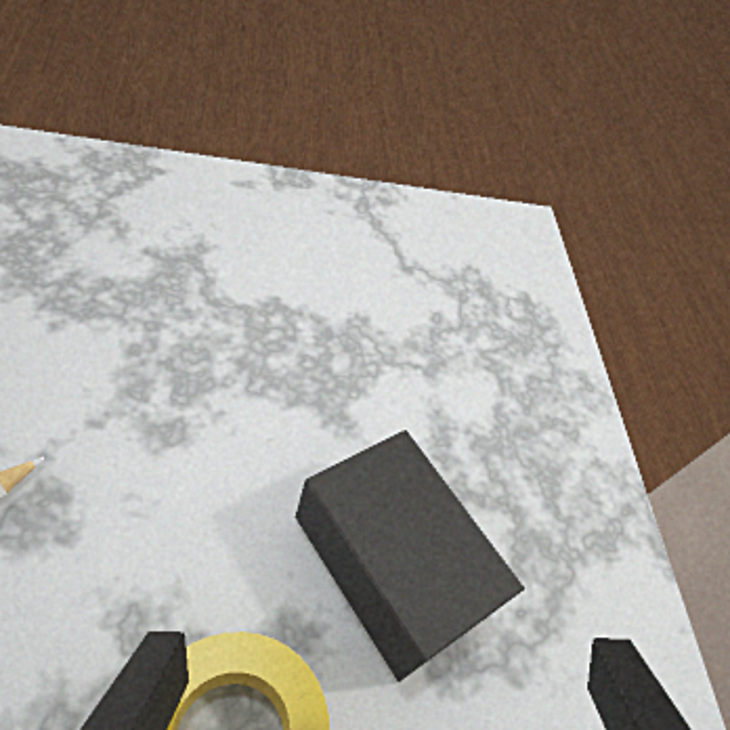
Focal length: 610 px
Please report the left/right offset of the box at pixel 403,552 from the gripper. Use m. Digits only. Count left as positive. -0.005
Please report the left/right offset of the spot at pixel 282,345 from the gripper. Use m. Digits only. Use signs: + is left. 0.047
My camera shows the spot at pixel 282,345; should I move up or down in this frame to point straight at it? up
if the hand moves 0.11 meters straight ahead, does it still fall short of the box
(yes/no) no
Determine if the end effector, advanced 0.24 meters along its pointing direction, would still be short of the spot at pixel 282,345. (yes/no) no
